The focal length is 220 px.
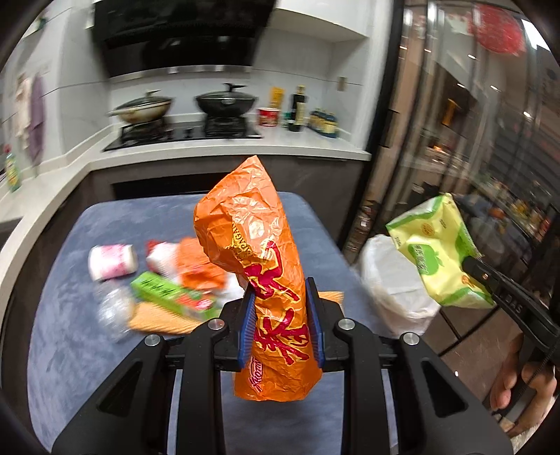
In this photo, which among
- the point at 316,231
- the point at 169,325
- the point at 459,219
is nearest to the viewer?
the point at 459,219

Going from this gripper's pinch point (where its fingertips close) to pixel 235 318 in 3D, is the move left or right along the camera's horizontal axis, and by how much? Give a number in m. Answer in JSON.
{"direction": "left", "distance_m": 0.019}

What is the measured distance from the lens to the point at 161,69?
839mm

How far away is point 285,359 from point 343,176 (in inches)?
42.11

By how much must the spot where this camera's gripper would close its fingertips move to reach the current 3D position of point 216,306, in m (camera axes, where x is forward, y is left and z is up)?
(0.158, 0.094, -0.080)

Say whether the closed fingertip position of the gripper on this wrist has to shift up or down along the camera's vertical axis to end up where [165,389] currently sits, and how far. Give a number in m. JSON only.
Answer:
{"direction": "down", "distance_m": 0.021}

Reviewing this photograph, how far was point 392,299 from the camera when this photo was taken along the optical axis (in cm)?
38.1

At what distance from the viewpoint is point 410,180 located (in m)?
0.845

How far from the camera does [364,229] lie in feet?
4.167

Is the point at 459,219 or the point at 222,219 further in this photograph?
the point at 459,219

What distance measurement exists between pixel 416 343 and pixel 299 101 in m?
1.205

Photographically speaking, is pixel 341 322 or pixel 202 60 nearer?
pixel 341 322

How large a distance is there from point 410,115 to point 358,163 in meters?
0.388

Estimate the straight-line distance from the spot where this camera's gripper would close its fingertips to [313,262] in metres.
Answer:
0.320

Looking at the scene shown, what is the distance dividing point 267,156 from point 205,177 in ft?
0.904

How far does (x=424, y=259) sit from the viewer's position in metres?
0.197

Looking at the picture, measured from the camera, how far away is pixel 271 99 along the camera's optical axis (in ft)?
3.905

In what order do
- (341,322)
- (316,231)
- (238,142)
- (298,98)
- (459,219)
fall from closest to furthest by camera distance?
(341,322) < (459,219) < (316,231) < (238,142) < (298,98)

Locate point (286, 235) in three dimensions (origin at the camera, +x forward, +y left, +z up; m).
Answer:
(0.109, -0.003, -0.004)

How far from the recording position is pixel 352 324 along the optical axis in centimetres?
7.5

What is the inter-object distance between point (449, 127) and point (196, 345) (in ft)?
3.179

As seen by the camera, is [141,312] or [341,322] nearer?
[341,322]

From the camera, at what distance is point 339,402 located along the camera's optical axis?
218mm

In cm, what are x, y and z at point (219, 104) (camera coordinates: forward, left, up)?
(82.1, 27.1, 54.8)

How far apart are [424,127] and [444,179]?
0.829ft

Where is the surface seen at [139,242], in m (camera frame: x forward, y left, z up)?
(0.398, 0.311, -0.034)

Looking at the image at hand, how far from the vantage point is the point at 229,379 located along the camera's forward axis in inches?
9.12
